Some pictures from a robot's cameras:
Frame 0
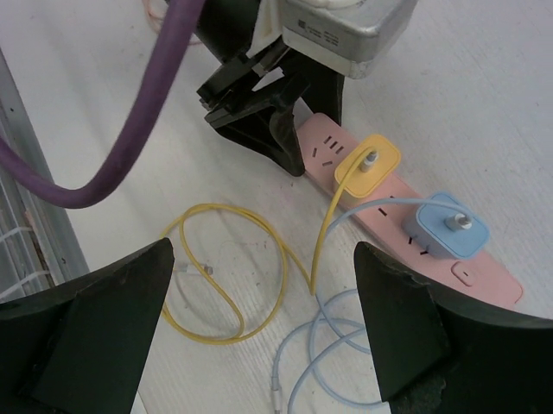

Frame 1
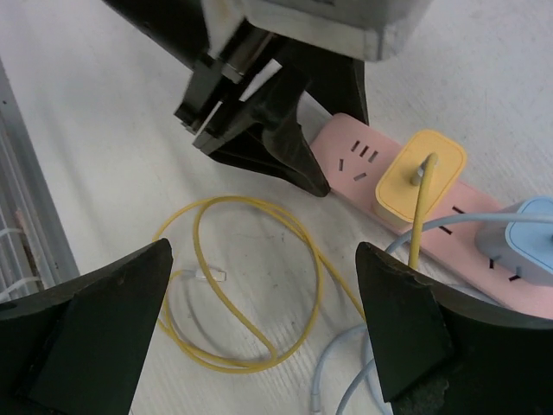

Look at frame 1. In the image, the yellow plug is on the right.
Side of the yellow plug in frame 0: right.
